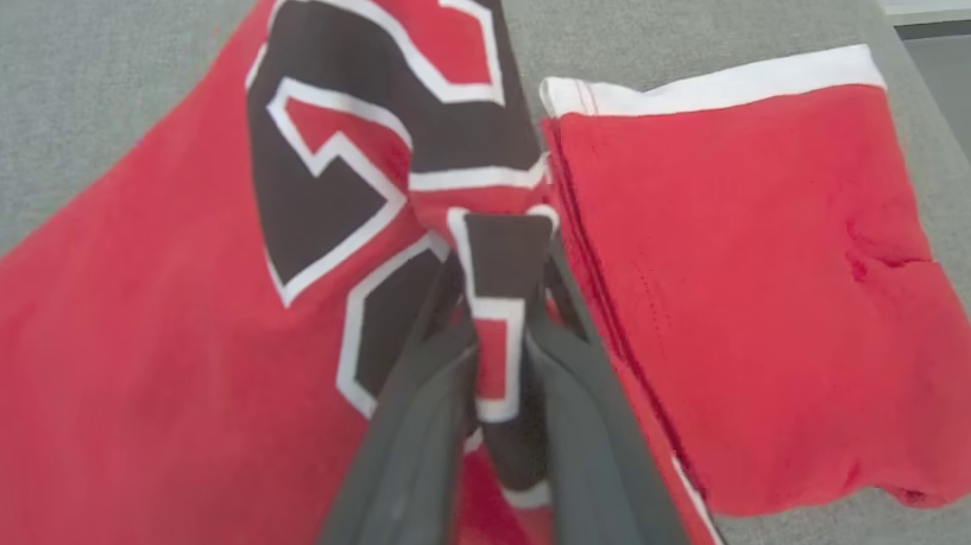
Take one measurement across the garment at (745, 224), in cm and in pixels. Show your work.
Actual size ~ 14.9 cm
Edges: (692, 79), (845, 494)
Apparent size = sqrt((845 - 692)**2 + (494 - 79)**2) = 442 px
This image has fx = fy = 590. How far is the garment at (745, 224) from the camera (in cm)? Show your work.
Depth = focal length * actual size / apparent size = 590 * 14.9 / 442 = 19.9 cm
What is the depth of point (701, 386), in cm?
16.1
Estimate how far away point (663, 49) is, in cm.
26.7
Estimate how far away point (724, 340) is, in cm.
17.2
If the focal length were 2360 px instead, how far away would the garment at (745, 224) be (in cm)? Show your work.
Depth = focal length * actual size / apparent size = 2360 * 14.9 / 442 = 79.6 cm
